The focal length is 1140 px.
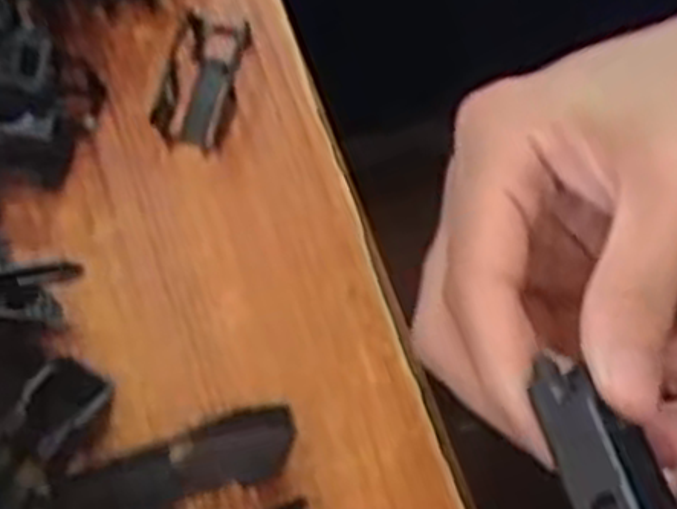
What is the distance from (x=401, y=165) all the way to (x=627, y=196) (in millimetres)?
403

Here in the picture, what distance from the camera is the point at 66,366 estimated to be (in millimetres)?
291

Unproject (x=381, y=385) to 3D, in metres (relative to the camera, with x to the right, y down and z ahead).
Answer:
(0.011, 0.034, 0.296)

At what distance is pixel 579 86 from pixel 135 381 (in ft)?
0.443

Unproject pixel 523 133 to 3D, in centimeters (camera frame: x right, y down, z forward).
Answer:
(4.0, -2.6, 24.7)

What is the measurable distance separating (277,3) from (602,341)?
16.3cm

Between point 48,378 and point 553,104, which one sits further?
point 48,378

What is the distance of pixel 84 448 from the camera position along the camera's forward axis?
290 millimetres

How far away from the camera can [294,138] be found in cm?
32.6

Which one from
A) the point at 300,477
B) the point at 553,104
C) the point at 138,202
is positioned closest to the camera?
the point at 553,104

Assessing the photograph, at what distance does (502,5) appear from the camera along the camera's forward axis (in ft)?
2.073

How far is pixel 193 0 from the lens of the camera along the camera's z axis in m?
0.342

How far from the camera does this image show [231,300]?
30.7 cm

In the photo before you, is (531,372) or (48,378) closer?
(531,372)

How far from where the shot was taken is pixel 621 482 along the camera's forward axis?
21.2 centimetres

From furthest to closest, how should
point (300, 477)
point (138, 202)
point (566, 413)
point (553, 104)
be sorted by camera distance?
point (138, 202) > point (300, 477) > point (553, 104) > point (566, 413)

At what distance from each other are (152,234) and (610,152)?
13.2cm

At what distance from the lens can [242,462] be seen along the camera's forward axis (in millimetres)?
278

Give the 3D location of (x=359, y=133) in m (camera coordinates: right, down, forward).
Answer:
(0.012, -0.064, 0.620)

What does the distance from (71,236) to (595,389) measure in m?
0.158

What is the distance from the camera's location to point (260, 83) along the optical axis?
0.334 metres

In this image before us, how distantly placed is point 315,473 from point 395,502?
0.022 meters

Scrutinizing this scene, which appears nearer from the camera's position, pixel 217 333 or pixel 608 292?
pixel 608 292
